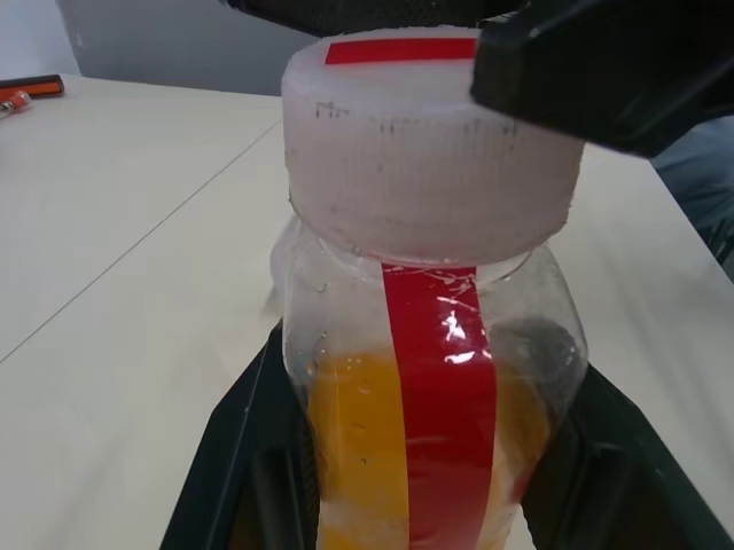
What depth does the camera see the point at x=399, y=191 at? 53 mm or so.
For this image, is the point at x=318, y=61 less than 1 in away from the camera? no
